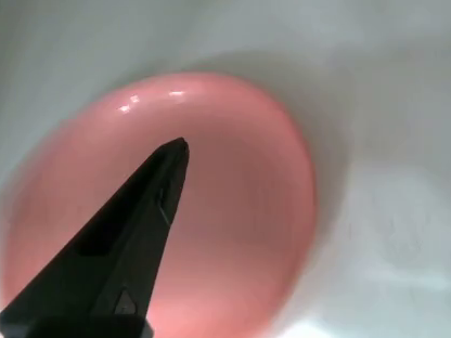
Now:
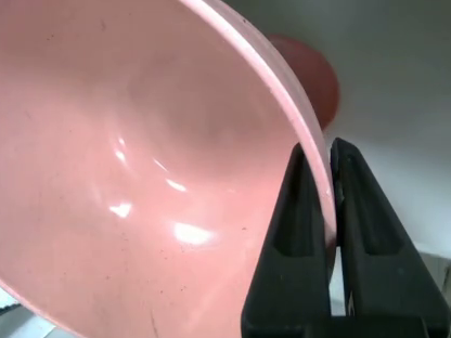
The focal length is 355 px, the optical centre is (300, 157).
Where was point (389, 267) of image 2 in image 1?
on the gripper
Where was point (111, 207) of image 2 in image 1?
out of view
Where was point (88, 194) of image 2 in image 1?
out of view
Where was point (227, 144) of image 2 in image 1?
out of view
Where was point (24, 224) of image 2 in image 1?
out of view
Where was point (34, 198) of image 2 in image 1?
out of view
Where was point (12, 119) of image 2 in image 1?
out of view
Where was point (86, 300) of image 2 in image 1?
out of view
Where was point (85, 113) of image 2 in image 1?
out of view
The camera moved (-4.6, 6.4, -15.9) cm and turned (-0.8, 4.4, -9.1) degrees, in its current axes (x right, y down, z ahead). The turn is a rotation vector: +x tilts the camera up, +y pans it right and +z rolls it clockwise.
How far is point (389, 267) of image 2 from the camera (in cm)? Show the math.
In image 1: it moves with the camera, so can't triangulate
Depth ~ 7.4 cm
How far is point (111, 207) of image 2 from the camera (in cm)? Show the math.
In image 1: out of view, so can't triangulate
Depth ~ 16.0 cm
